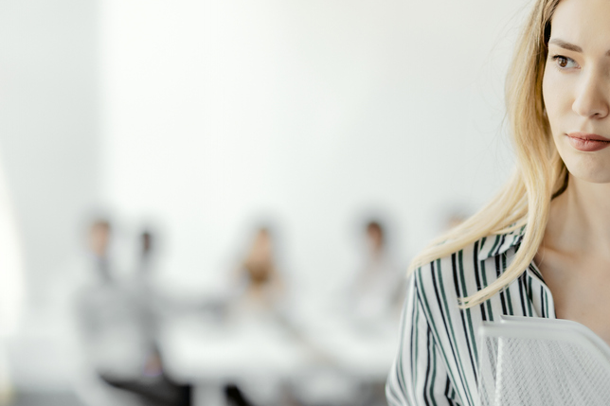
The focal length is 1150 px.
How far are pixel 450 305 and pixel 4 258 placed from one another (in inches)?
306

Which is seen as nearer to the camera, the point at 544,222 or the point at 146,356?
the point at 544,222

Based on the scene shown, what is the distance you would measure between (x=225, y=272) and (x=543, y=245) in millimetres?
7512

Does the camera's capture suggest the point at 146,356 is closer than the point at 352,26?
Yes

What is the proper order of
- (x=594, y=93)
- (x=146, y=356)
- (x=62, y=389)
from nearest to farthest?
(x=594, y=93), (x=146, y=356), (x=62, y=389)

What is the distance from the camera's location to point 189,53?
9.01 metres

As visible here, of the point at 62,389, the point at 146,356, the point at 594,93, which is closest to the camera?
the point at 594,93

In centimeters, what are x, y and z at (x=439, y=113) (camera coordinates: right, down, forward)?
(104, -70, 894)

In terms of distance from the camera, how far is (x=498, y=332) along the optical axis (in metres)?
1.02

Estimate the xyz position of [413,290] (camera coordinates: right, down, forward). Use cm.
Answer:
(13, 10, 136)

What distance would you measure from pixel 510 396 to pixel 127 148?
8045mm

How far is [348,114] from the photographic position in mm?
9023

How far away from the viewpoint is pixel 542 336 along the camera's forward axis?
39.8 inches

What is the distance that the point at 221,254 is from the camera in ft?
29.9

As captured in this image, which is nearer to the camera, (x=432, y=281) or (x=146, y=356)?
(x=432, y=281)

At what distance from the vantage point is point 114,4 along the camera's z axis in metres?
8.85

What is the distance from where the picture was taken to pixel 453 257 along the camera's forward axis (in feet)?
4.46

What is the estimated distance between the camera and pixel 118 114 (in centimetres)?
894

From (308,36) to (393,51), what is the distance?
0.67m

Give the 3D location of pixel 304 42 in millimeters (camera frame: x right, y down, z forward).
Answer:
(0, -1253, 9026)

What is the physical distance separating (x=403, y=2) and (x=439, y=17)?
0.31 m

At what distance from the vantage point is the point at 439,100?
29.3 feet

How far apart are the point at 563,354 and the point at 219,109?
8.07m
